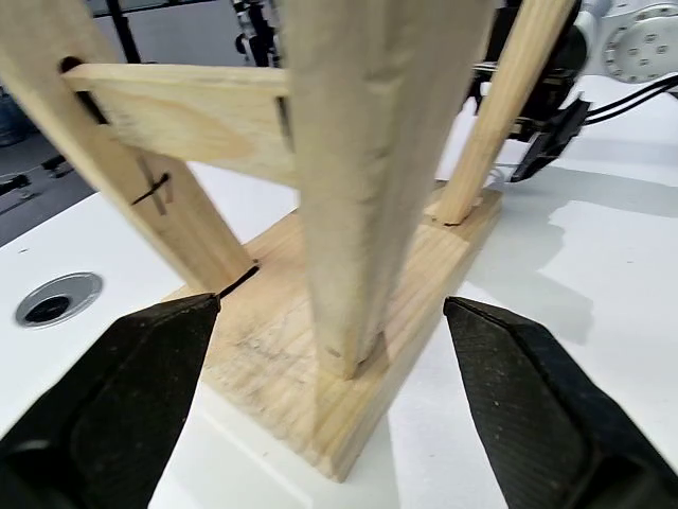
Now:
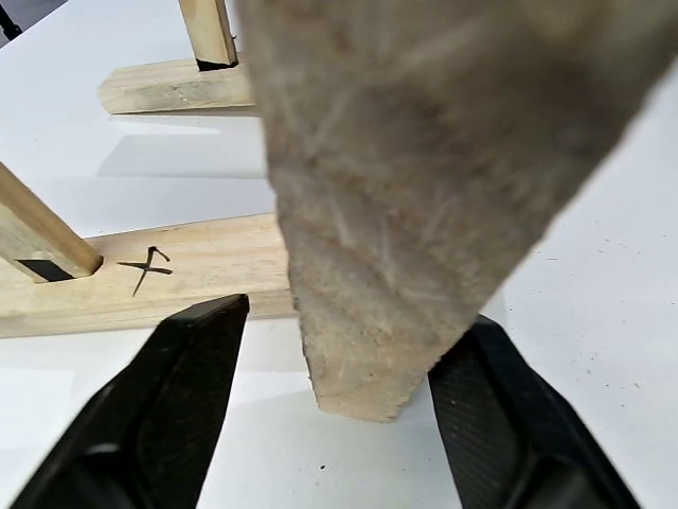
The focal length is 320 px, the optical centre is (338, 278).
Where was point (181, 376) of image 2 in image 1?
on the gripper
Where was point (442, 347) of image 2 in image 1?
moved
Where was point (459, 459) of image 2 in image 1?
on the gripper
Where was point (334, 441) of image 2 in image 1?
out of view
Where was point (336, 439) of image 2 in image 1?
out of view
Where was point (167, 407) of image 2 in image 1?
on the gripper
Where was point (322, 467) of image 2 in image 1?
out of view
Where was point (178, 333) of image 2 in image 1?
on the gripper
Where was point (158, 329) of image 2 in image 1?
on the gripper
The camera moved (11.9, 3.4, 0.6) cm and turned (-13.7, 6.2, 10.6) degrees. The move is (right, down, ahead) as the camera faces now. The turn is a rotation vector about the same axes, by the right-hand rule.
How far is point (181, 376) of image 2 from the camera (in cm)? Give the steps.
Match in image 1: it moves with the camera, so can't triangulate
Depth by eye ≈ 6.2 cm
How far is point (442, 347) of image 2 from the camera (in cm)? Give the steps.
Match in image 1: it moved, so can't triangulate
Depth by eye ≈ 6.6 cm
